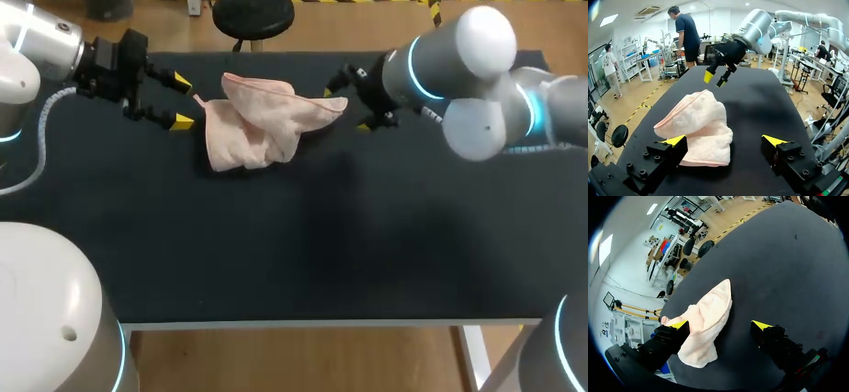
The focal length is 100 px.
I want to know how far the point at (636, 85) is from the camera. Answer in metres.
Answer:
2.35 m.
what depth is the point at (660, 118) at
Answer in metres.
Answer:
0.37 m.
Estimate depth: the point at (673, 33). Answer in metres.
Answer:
4.09 m.
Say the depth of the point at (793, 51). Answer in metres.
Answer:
3.36 m.
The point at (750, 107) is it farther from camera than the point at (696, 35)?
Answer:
No.
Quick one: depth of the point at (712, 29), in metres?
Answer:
3.99 m.
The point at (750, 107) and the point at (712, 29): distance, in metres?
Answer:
4.88 m.
